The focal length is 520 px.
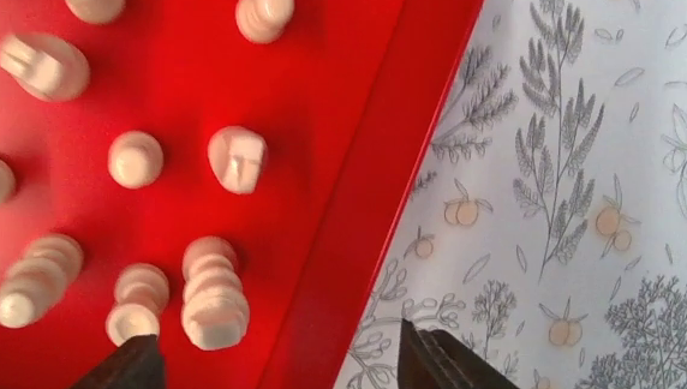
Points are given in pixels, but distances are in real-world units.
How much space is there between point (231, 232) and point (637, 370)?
0.593 ft

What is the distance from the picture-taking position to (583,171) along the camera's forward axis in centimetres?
20.5

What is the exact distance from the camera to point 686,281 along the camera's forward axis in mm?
229

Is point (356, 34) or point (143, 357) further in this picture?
point (356, 34)

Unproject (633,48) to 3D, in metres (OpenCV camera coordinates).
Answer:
(0.107, -0.054, 0.202)

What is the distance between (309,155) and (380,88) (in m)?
0.031

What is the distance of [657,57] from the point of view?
0.206 m

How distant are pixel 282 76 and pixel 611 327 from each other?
0.550 ft

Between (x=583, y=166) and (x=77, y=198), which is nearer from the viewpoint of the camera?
(x=77, y=198)

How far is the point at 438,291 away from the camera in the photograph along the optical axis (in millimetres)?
197

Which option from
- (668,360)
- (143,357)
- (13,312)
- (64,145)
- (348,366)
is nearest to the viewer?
(143,357)

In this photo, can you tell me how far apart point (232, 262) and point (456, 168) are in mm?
86

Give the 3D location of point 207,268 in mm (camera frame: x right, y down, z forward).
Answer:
(-40, 22, 149)

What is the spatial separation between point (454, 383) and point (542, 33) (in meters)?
0.154

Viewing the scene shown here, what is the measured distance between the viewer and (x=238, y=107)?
0.159 metres

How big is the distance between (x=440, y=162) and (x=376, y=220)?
0.065 m

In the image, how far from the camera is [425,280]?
0.194 meters

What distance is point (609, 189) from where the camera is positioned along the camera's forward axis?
210 millimetres

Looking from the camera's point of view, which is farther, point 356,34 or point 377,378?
point 377,378

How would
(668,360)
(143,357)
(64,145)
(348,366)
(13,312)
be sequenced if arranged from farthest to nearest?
(668,360), (348,366), (64,145), (13,312), (143,357)

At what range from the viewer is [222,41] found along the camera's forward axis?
0.154 metres

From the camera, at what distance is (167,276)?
163 mm

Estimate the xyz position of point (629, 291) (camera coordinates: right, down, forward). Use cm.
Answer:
(11.4, 3.9, 22.2)
